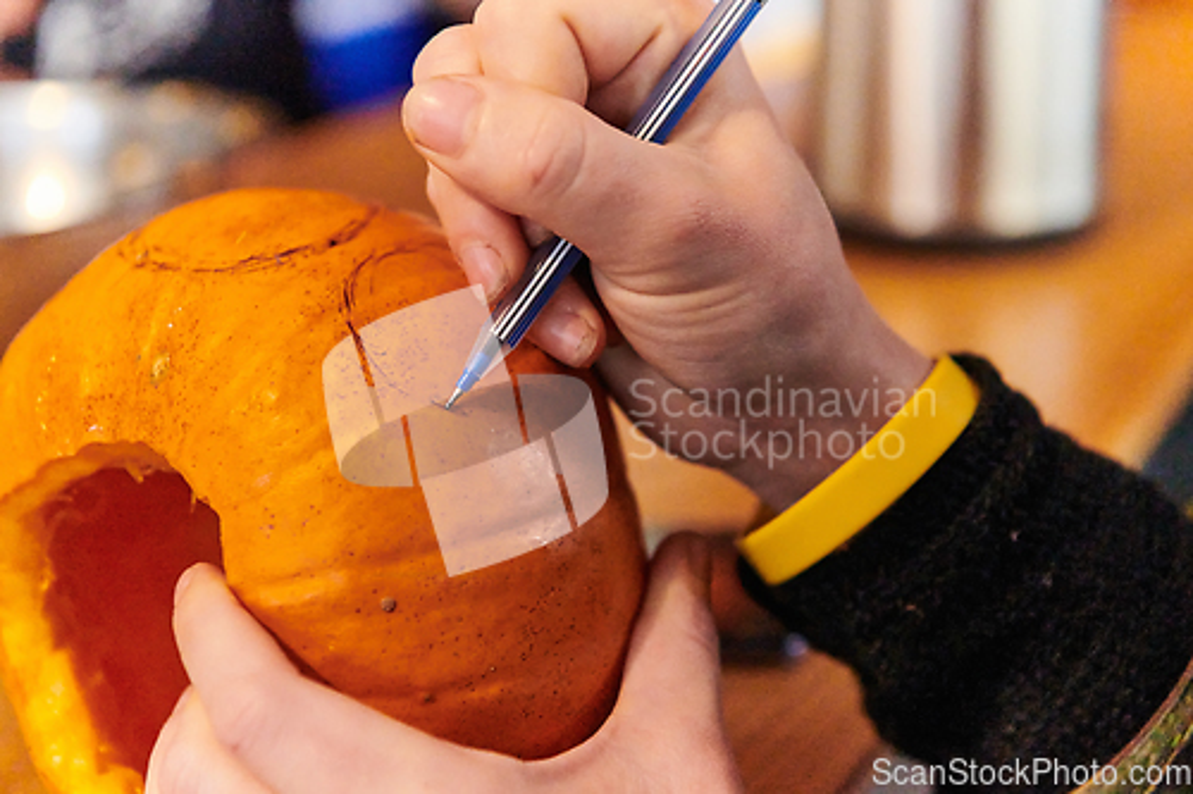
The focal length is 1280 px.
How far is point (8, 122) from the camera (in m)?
0.398
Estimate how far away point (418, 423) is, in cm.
22.8
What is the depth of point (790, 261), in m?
0.254
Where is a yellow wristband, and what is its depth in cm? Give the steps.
Position in the image: (867, 478)
Edges: (759, 575), (972, 382)
Size in pixels = √((972 - 759)² + (575 - 382)²) = 287 px
True size ≈ 6.3 cm
Distance = focal length · true size / size in pixels = 1280 · 6.3 / 287 = 28.1 cm
